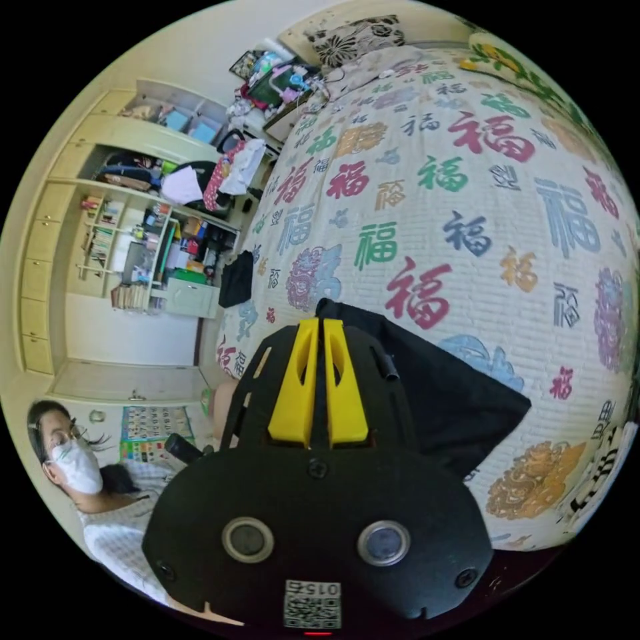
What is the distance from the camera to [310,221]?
47.4cm

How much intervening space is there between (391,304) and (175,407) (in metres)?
2.170

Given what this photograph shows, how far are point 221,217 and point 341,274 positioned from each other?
217.1cm

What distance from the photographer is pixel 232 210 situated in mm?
1846

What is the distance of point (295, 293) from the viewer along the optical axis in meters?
0.477

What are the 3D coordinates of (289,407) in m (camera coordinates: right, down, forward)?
(-0.011, 0.032, 0.067)

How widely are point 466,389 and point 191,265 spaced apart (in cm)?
259.1

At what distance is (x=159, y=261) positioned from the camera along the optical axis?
1.493 metres

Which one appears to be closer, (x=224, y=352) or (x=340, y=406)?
(x=340, y=406)

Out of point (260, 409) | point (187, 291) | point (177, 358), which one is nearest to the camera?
point (260, 409)

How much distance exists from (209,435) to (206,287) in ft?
5.148

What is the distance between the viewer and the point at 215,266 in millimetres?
2258

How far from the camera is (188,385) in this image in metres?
1.931

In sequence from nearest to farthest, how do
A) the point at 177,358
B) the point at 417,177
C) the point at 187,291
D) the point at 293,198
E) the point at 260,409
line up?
the point at 260,409, the point at 417,177, the point at 293,198, the point at 187,291, the point at 177,358

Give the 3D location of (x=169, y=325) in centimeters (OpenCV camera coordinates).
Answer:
(-195.5, 1.4, 197.3)

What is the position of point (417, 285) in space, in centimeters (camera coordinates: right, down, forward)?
(16.2, -6.3, 27.8)

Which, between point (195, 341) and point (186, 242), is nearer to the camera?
point (186, 242)

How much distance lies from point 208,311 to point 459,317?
7.698 feet

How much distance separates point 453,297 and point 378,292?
131 millimetres

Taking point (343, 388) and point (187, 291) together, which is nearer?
point (343, 388)

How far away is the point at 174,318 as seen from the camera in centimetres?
199.7

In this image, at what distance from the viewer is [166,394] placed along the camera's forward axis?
62.05 inches

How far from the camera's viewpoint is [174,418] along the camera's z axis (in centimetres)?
131.4
